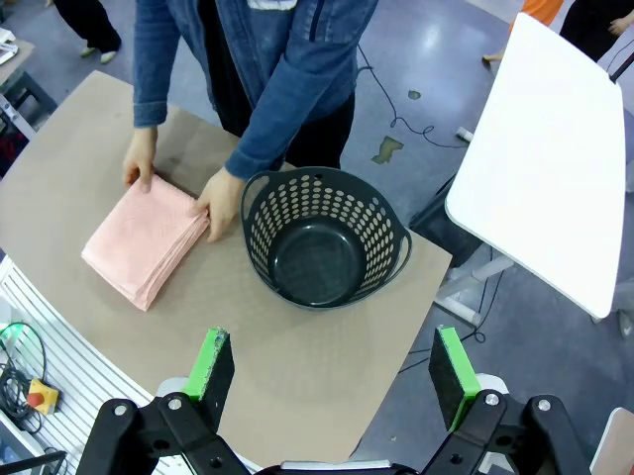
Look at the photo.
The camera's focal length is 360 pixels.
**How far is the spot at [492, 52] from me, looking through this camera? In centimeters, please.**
I'd say 230.0 cm.

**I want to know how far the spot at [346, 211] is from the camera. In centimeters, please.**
The camera is 69.8 cm from the spot at [346, 211].

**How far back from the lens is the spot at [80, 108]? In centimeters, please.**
The spot at [80, 108] sits about 84.9 cm away.

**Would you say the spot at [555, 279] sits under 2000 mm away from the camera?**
yep

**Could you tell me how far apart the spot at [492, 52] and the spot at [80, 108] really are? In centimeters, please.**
It's about 276.1 cm.

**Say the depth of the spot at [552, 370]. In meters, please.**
1.541 m or so.

